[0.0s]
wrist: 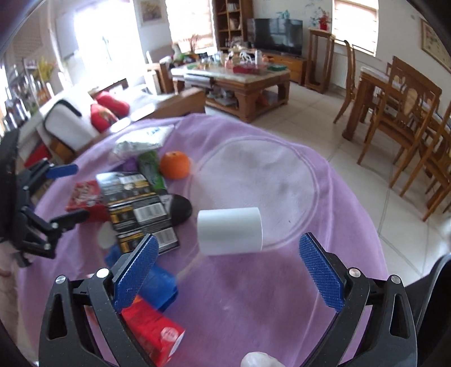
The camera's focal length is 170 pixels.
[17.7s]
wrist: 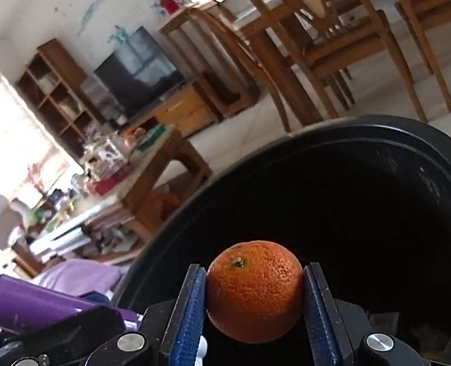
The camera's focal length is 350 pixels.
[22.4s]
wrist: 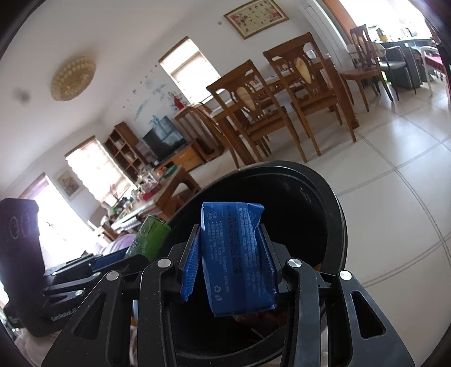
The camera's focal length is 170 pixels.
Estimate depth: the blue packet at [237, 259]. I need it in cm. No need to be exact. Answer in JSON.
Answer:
{"answer_cm": 10}
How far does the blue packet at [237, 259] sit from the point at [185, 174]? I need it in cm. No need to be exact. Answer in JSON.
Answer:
{"answer_cm": 230}
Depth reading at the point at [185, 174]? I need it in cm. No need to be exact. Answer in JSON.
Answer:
{"answer_cm": 233}
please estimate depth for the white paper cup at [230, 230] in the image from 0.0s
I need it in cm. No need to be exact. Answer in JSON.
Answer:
{"answer_cm": 13}
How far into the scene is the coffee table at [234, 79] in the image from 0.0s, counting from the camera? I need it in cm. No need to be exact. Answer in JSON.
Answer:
{"answer_cm": 134}
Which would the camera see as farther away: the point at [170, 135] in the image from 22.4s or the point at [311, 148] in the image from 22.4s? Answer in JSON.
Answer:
{"answer": "point at [170, 135] in the image from 22.4s"}
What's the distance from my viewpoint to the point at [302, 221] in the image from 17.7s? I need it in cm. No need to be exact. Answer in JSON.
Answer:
{"answer_cm": 31}
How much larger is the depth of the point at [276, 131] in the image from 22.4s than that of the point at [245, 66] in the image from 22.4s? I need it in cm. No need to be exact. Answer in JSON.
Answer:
{"answer_cm": 137}
